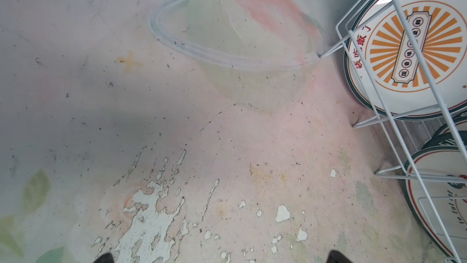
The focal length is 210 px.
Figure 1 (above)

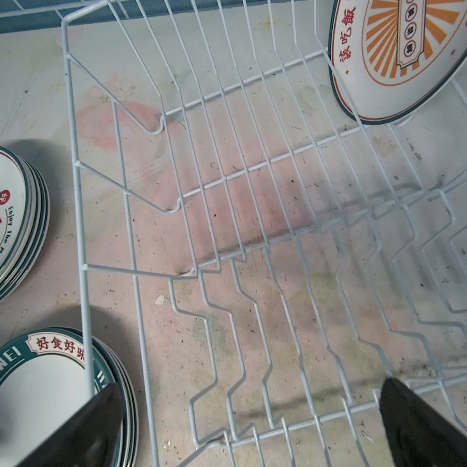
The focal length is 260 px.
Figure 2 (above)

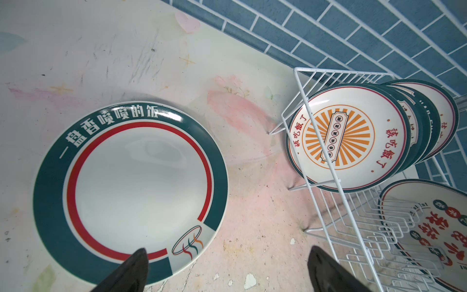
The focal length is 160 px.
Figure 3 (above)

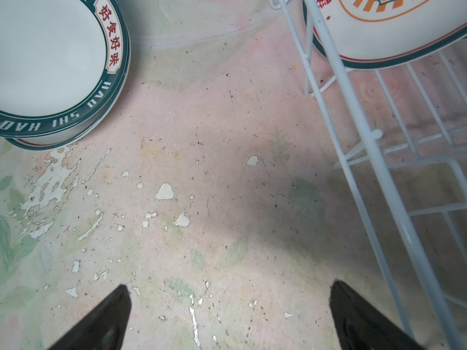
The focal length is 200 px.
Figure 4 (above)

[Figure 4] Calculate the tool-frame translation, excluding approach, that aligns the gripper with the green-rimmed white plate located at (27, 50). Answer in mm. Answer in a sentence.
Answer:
The planar move that aligns the end effector with the green-rimmed white plate located at (27, 50) is 228 mm left and 104 mm up.
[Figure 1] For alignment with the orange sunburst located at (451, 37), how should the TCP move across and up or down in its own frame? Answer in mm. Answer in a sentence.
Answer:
To face the orange sunburst located at (451, 37) head-on, the hand should translate 296 mm right and 72 mm up.
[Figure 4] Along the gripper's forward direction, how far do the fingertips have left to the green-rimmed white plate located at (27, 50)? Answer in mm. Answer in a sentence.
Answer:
For the fingertips to be even with the green-rimmed white plate located at (27, 50), the arm must advance 213 mm.
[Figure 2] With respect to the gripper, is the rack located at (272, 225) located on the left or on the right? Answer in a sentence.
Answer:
With the gripper as reference, the rack located at (272, 225) sits to the right.
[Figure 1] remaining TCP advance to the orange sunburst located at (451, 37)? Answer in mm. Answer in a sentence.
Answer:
Along the gripper's pointing direction, the orange sunburst located at (451, 37) lies ahead of the fingertips by 229 mm.
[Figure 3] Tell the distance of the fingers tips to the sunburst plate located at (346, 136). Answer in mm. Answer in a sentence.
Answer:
From the end effector fingertips to the sunburst plate located at (346, 136) it is 313 mm.
